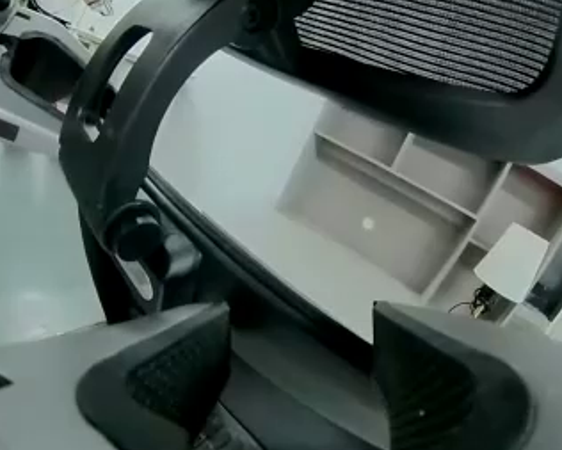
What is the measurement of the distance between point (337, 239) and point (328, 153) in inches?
13.22

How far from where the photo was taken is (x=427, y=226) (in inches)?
33.57

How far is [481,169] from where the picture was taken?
2.339ft

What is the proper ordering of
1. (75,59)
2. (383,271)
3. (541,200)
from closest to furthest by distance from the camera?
1. (75,59)
2. (541,200)
3. (383,271)

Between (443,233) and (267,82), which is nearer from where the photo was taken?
(443,233)

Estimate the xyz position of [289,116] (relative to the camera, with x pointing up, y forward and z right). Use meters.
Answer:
(0.455, 1.066, 0.031)

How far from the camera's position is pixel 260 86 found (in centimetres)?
111.7

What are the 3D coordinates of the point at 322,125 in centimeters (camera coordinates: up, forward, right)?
(36.3, 92.9, 15.3)

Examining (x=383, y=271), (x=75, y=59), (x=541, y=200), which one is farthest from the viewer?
(x=383, y=271)

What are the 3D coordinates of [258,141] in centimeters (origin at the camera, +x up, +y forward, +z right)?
(37.2, 116.0, -10.3)

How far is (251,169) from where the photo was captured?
119.9cm

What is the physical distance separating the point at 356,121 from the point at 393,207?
339 mm

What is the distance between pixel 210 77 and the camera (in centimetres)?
125.8

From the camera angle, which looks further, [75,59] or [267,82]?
[267,82]

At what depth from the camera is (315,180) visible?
3.443ft

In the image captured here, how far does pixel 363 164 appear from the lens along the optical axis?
0.93 metres

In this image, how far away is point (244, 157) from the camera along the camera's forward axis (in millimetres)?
1209

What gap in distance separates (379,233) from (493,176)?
1.439 ft

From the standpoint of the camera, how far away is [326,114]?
0.91m

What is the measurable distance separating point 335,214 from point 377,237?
187 millimetres

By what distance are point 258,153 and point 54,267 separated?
0.92 m

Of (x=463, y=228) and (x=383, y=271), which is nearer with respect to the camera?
(x=463, y=228)

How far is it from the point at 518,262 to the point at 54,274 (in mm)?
1406
